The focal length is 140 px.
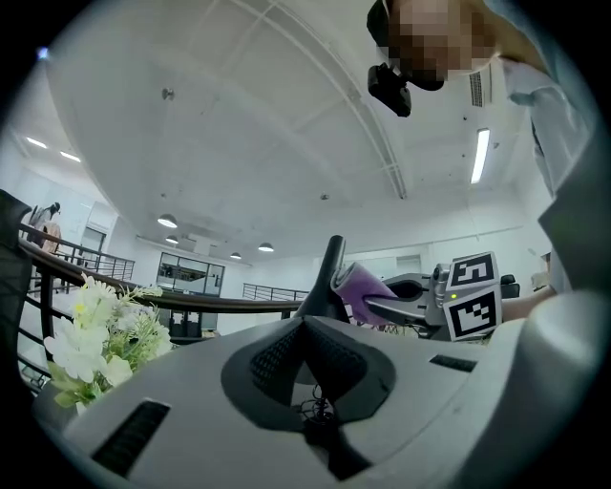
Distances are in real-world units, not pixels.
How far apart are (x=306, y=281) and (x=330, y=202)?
8.892 feet

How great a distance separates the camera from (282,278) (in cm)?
572.6

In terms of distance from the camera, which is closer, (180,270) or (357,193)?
(357,193)

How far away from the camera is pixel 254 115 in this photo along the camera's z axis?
1789 millimetres

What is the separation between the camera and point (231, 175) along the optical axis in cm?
313.0

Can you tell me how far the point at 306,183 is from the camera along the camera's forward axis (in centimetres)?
339.0

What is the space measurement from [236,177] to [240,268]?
4.883 m

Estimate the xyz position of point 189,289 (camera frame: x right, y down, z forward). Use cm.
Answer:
(-544.3, 222.9, 550.3)

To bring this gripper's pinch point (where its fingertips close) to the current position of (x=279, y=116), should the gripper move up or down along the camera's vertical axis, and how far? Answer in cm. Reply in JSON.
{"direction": "up", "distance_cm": 210.4}

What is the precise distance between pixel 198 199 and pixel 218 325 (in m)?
6.845

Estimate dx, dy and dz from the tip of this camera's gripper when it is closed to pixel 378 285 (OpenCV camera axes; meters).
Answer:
(0.108, 0.013, 0.096)

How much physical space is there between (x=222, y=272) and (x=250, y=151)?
5.836 metres

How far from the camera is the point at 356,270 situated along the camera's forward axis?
0.222 meters

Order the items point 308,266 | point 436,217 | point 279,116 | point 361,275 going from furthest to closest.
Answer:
point 308,266 > point 436,217 > point 279,116 > point 361,275

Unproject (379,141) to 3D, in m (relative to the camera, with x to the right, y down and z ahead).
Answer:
(1.283, -1.741, 1.999)

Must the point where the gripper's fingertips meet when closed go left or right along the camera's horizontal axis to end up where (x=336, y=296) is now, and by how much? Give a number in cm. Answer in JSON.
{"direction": "right", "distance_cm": 4.8}

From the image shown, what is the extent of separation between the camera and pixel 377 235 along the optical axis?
11.416 ft

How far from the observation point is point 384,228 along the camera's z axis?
3.396 metres

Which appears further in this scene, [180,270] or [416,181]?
[180,270]

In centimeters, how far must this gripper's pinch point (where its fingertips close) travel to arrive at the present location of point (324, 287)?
14.1

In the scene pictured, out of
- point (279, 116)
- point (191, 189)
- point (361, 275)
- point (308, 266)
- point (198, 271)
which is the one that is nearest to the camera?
point (361, 275)

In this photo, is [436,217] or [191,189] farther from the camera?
[191,189]

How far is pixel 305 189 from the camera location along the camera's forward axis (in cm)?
361.4

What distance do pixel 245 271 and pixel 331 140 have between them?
669.3 cm

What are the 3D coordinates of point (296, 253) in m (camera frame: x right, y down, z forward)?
(-0.306, 0.391, 5.129)

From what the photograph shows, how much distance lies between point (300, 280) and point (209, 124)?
499.0 centimetres

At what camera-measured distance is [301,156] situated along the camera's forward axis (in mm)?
2601
